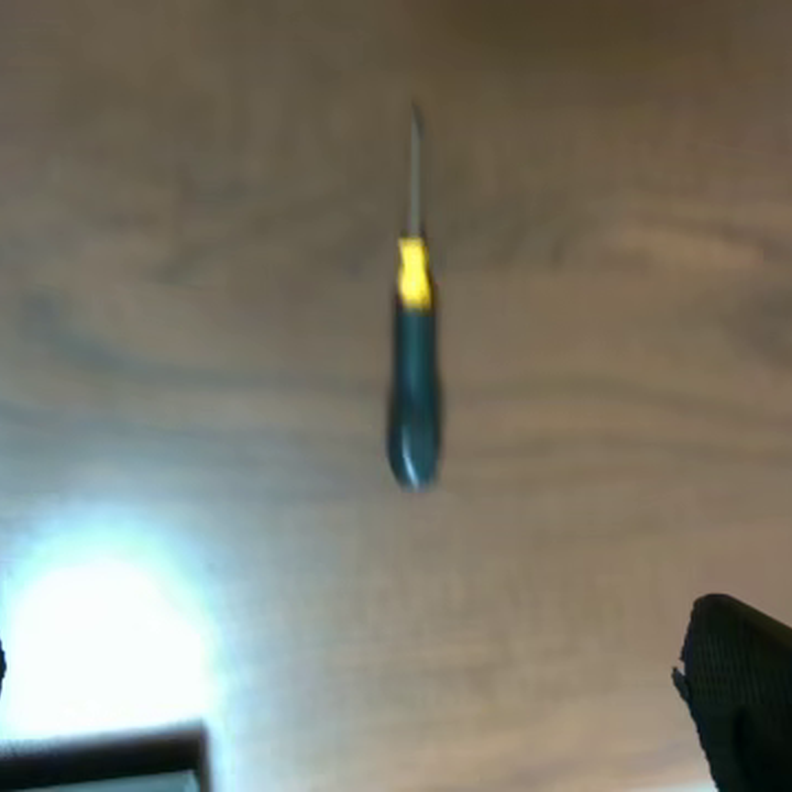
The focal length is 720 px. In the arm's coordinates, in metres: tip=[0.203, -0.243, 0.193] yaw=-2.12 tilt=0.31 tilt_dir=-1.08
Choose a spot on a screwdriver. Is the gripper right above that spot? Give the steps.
Screwdriver: pixel (416, 397)
Where the gripper would land: (257, 398)
Error right in the picture ≈ 0.063 m
Error up in the picture ≈ 0.002 m
Picture right, in the arm's axes = (cos(yaw), sin(yaw)) = (cos(-2.12), sin(-2.12)) = (-0.522, -0.853)
Picture up, in the arm's axes = (-sin(yaw), cos(yaw)) = (0.853, -0.522)
Move = error right * picture right + error up * picture up = 0.063 * (-0.522, -0.853) + 0.002 * (0.853, -0.522) = (-0.031, -0.055) m
Target = tip + move = (0.203, -0.243) + (-0.031, -0.055) = (0.172, -0.298) m
Length of the move = sqrt((-0.031)^2 + (-0.055)^2) = 0.063 m
Lined up (within 0.02 m)? 0.063 >= 0.02, so no
